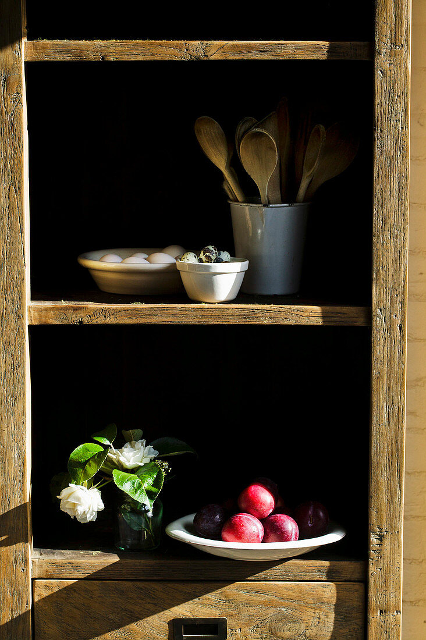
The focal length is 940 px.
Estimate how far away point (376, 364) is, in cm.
129.0
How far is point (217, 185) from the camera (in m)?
1.581
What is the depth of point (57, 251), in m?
1.588
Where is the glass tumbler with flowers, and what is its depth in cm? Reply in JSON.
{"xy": [127, 480], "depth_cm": 134.0}
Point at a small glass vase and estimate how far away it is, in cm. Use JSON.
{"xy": [137, 525], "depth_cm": 136.8}
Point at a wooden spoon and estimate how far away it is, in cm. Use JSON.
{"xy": [283, 145], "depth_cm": 141.6}
